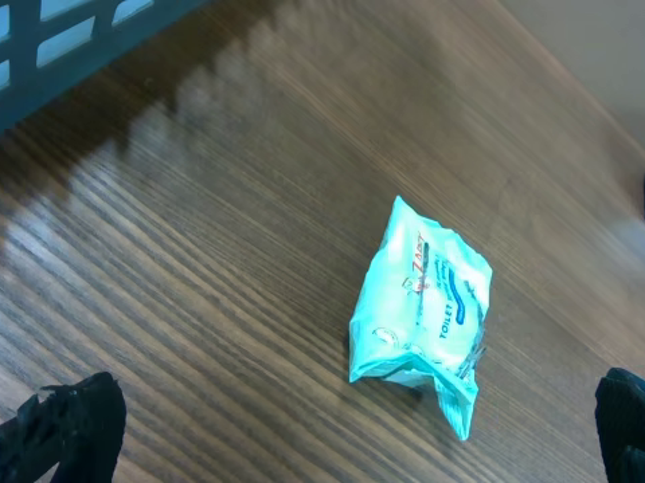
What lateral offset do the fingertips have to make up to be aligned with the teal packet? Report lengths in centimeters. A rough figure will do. 2 to the right
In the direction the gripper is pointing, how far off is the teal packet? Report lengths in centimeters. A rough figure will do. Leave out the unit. 10
